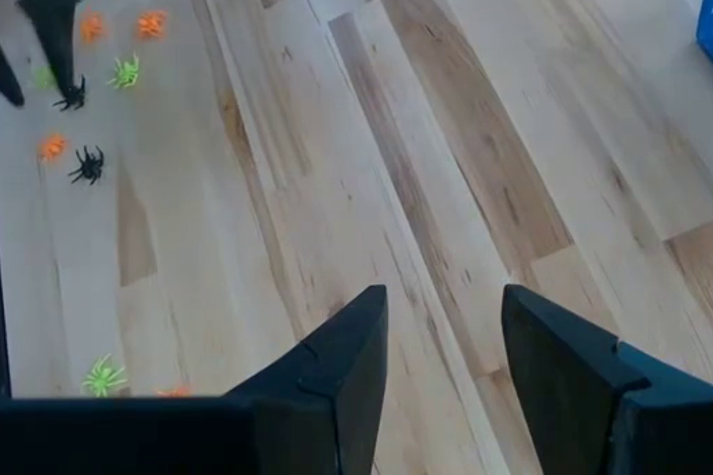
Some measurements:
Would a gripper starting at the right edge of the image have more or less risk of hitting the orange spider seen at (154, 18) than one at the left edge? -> less
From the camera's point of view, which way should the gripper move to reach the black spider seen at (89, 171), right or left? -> left
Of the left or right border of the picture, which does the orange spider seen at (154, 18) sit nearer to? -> left
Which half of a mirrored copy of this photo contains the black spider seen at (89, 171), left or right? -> right
